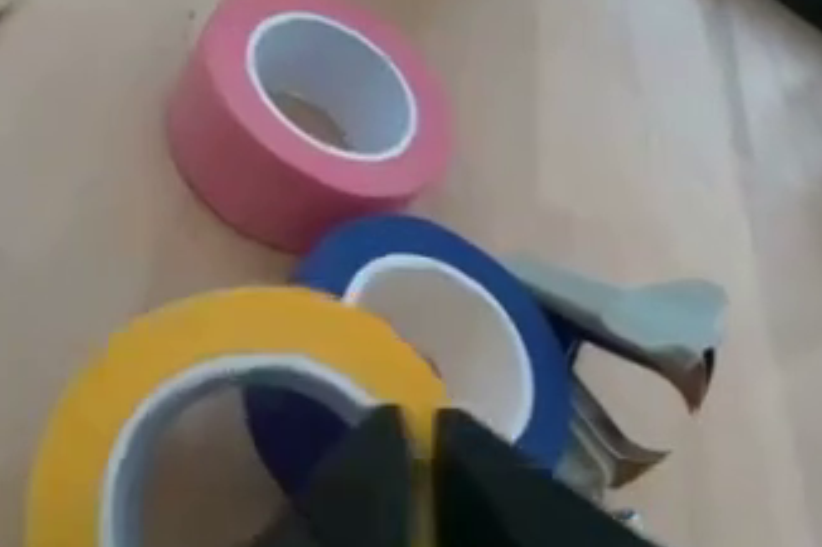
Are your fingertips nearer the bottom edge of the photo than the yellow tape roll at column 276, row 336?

Yes.

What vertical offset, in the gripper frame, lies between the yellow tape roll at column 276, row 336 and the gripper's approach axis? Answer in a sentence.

The up/down move of the end effector in its own frame that lines it up with the yellow tape roll at column 276, row 336 is 0.6 in up.

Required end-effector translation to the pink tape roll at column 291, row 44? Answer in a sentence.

Using the gripper's own axes, the move from the fingertips to the pink tape roll at column 291, row 44 is 0.9 in to the left, 1.8 in up and 3.9 in forward.

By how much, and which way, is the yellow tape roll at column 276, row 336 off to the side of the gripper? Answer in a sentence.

The sideways correction needed to align the end effector with the yellow tape roll at column 276, row 336 is 0.8 in to the left.

